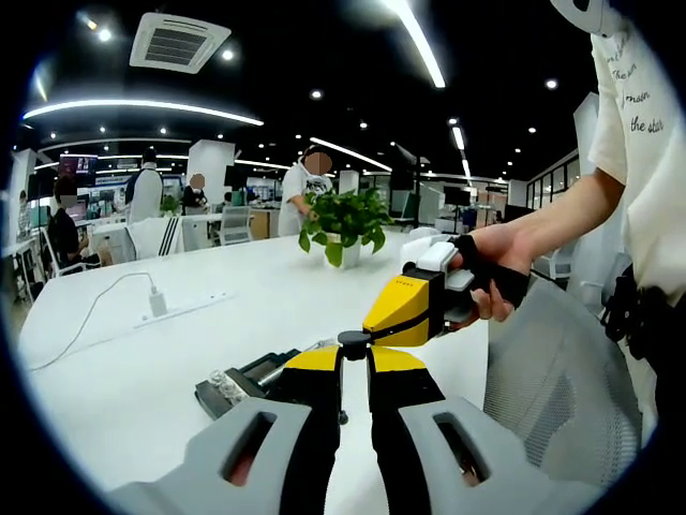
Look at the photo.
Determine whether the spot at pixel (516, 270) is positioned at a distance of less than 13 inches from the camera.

Yes

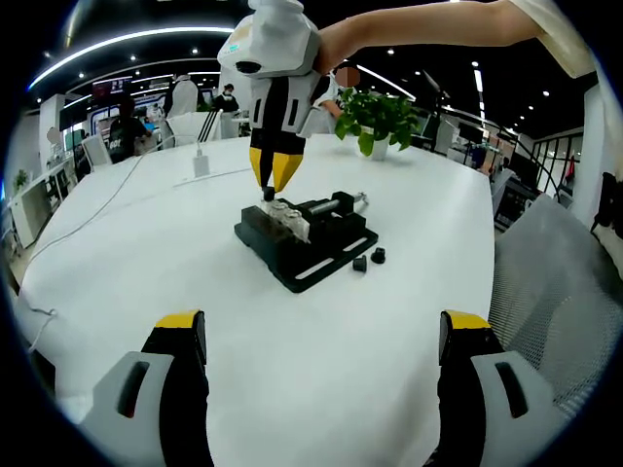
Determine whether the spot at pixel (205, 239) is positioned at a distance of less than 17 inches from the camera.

Yes

